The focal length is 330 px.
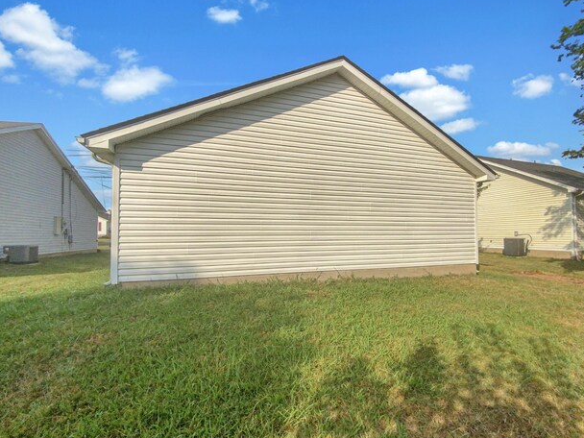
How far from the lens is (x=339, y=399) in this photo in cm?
255

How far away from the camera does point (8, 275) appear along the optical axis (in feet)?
29.8

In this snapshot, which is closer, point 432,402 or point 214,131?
point 432,402

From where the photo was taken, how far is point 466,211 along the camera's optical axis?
29.5 ft

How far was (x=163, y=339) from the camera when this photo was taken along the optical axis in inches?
137

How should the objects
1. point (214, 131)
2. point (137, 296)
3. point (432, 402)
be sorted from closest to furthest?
1. point (432, 402)
2. point (137, 296)
3. point (214, 131)

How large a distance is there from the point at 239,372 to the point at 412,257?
6627 mm

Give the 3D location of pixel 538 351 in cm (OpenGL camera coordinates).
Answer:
(270, -145, -358)

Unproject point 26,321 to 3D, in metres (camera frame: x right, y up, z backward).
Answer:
(-3.41, -1.31, -4.17)

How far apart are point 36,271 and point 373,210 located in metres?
10.3

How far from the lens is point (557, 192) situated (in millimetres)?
14883

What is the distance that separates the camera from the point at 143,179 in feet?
20.5

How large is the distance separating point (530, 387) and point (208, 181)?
583 cm

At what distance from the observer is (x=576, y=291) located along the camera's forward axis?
7.02 meters

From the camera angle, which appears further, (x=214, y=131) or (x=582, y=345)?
(x=214, y=131)

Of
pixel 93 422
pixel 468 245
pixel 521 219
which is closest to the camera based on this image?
pixel 93 422

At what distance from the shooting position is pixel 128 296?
5.36 m

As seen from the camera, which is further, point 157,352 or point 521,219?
point 521,219

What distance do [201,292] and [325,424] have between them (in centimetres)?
393

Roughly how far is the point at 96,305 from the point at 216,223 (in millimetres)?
2590

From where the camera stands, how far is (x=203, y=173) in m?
6.63

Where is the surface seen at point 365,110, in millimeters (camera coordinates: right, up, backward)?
(1815, 2672, -8083)

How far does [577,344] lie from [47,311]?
684cm
